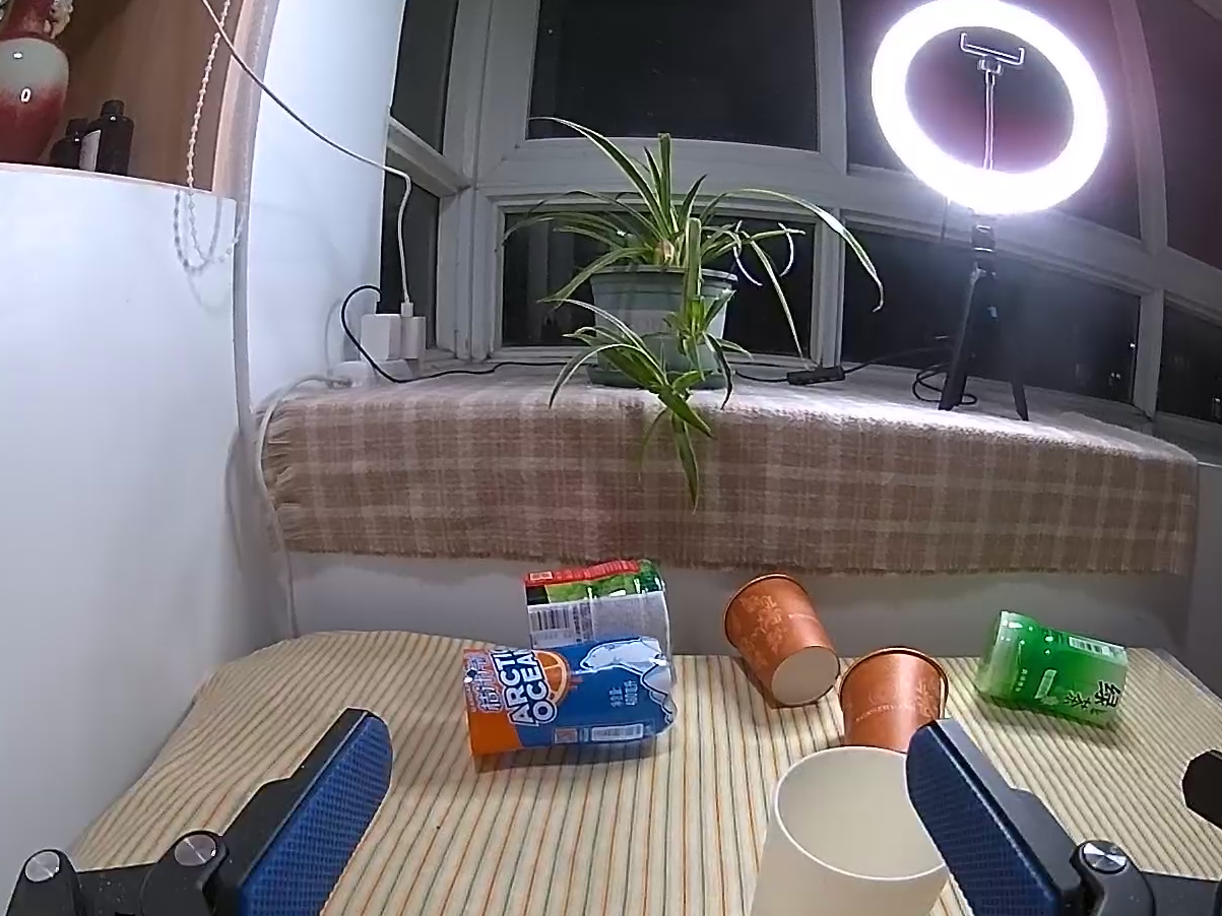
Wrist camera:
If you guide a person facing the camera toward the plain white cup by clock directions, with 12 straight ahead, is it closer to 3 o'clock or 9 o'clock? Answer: 9 o'clock.
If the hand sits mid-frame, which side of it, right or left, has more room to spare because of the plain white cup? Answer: Left.
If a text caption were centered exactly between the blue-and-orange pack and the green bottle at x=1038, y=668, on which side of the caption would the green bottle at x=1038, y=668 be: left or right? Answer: Right.
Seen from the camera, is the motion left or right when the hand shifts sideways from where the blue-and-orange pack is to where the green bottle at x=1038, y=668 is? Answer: Right.
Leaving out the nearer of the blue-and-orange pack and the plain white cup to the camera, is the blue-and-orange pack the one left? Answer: Yes.
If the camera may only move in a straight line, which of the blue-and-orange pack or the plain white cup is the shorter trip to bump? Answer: The plain white cup.
